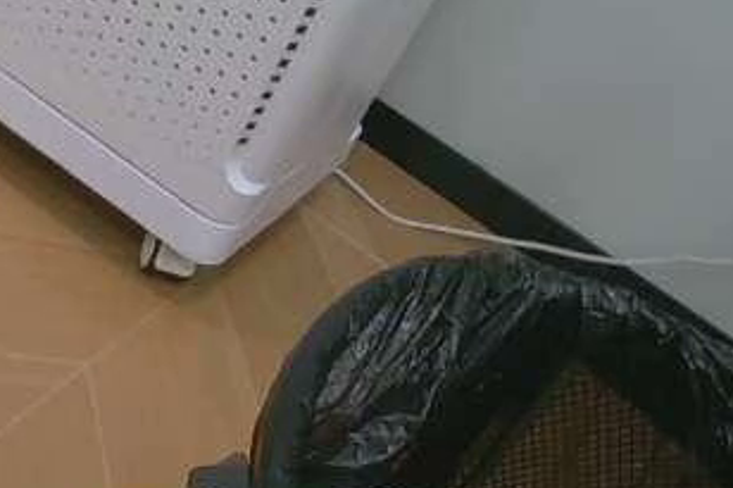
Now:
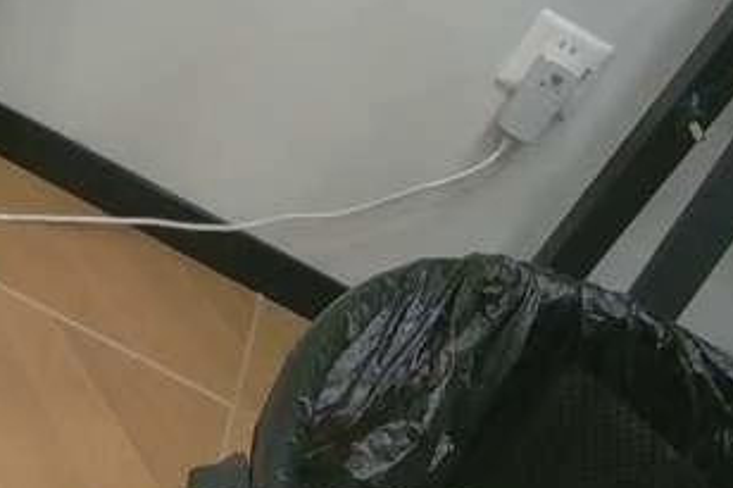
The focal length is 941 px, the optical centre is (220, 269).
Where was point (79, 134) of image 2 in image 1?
[483, 158]
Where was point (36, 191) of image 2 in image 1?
[436, 206]
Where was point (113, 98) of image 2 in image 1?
[521, 128]
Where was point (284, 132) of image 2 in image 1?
[692, 175]
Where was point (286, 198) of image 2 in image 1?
[683, 241]
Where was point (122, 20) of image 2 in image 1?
[544, 56]
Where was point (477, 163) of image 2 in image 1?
out of view
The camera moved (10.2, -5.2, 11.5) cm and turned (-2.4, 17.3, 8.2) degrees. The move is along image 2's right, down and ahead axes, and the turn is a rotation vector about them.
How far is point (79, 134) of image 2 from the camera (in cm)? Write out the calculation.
Match in image 1: (483, 158)
Lens distortion: small
Without the rotation = (483, 158) rotated by (2.4, -17.3, -8.2) degrees = (173, 107)
Disparity in x = 173 - 79 = 94 px
Pixels from centre = 173 - 220 = -47 px
Depth = (focal length * move right - pixels from centre * move ahead) / disparity = (941 * 10.2 - (-47) * 11.5) / 94 = (9598.2 - (-540.5)) / 94 = 10138.7 / 94 = 107.9 cm
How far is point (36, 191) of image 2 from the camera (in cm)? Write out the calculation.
Match in image 1: (436, 206)
Lens distortion: small
Without the rotation = (436, 206) rotated by (2.4, -17.3, -8.2) degrees = (135, 158)
Disparity in x = 135 - 36 = 99 px
Pixels from centre = 135 - 220 = -85 px
Depth = (focal length * move right - pixels from centre * move ahead) / disparity = (941 * 10.2 - (-85) * 11.5) / 99 = (9598.2 - (-977.5)) / 99 = 10575.7 / 99 = 106.8 cm
